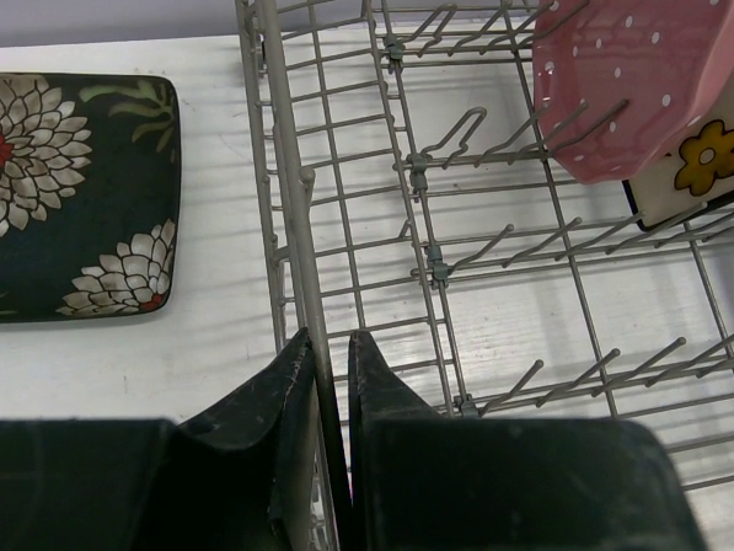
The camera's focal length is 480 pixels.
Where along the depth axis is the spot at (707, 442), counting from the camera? Roughly 39 centimeters.
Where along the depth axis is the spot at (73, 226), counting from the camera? Roughly 35 centimeters.
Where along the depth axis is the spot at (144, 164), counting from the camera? Roughly 37 centimeters.
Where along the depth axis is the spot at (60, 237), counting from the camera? Roughly 35 centimeters.
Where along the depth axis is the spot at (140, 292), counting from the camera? Roughly 34 centimeters.
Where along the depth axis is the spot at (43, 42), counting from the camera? Roughly 40 centimeters.
